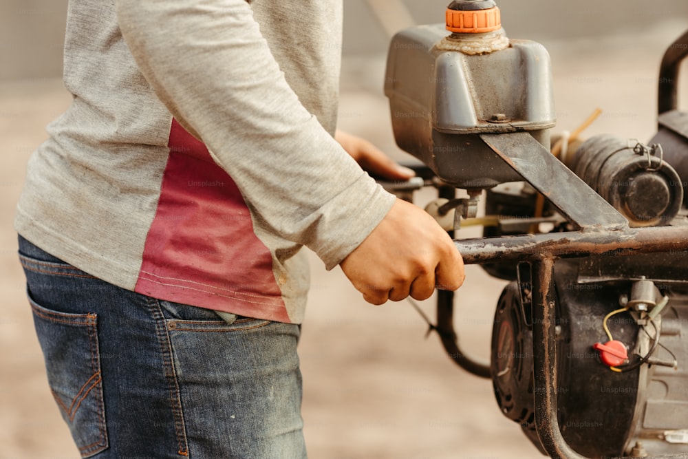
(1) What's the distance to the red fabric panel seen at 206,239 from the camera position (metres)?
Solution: 1.28 metres from the camera.
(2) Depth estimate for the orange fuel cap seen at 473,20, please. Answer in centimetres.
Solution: It's 127 centimetres away.
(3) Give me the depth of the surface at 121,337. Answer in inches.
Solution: Roughly 51 inches from the viewpoint.
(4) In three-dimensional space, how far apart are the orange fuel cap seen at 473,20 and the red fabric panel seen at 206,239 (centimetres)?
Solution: Close to 34 centimetres.
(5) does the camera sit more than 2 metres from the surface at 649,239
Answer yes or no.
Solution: No
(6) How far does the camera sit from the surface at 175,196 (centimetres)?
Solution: I'd estimate 127 centimetres.
